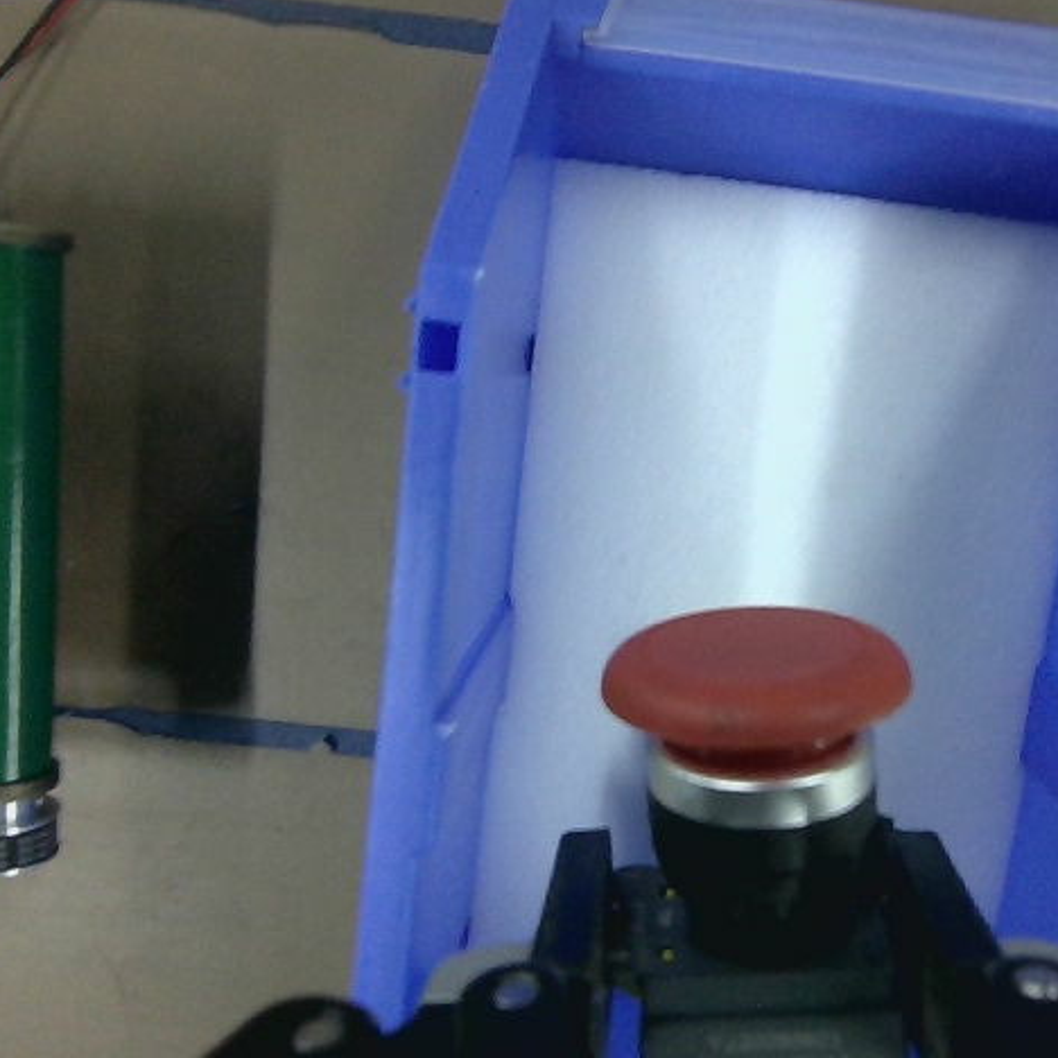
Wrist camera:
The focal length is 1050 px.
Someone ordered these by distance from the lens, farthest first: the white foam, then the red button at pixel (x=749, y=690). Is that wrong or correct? correct
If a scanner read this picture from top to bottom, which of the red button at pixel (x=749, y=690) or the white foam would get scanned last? the red button
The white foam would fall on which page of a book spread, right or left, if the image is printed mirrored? left
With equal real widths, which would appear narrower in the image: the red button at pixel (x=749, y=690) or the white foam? the white foam
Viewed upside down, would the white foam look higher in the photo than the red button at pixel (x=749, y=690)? no
